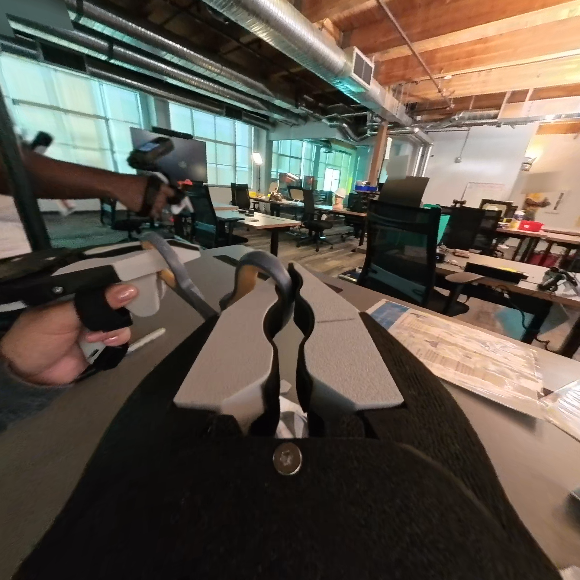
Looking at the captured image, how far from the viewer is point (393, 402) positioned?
0.212 ft

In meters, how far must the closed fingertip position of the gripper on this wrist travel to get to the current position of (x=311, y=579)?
0.130

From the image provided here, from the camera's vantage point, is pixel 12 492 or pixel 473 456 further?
pixel 12 492

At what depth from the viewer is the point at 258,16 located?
2.499m

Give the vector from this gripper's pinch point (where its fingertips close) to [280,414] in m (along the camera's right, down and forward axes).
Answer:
(-0.011, 0.159, 0.130)

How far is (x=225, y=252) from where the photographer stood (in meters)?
0.879

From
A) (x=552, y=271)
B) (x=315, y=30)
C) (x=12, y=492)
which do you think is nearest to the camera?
(x=12, y=492)

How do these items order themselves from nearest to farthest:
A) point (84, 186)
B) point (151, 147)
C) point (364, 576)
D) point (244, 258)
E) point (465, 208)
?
point (364, 576) < point (244, 258) < point (84, 186) < point (151, 147) < point (465, 208)

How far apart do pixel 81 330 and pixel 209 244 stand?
2.569 metres

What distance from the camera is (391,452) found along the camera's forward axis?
5.1 cm

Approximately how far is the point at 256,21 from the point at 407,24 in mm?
2446

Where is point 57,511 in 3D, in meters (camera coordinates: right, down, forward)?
(-0.180, 0.172, 0.189)

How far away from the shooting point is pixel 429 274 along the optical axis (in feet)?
3.824

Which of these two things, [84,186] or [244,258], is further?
[84,186]

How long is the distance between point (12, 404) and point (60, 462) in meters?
0.076

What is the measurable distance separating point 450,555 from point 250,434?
0.802 ft

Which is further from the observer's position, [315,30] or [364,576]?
[315,30]

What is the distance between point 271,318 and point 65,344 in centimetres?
19.8

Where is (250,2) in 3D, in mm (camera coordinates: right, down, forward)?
(-377, -2769, 2345)

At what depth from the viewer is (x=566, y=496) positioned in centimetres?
22.8

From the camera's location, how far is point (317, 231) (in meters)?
4.567

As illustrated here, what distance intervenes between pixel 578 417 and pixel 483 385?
0.336ft

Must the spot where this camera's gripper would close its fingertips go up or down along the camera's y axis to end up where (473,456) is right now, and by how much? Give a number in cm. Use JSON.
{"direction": "down", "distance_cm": 5.0}

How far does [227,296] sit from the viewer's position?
16.2 centimetres

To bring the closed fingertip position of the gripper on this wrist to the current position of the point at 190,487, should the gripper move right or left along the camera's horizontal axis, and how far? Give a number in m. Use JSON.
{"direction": "left", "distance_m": 0.019}

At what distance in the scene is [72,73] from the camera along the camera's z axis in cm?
496.0

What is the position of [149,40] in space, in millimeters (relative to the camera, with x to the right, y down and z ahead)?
(-2107, -3762, 3662)
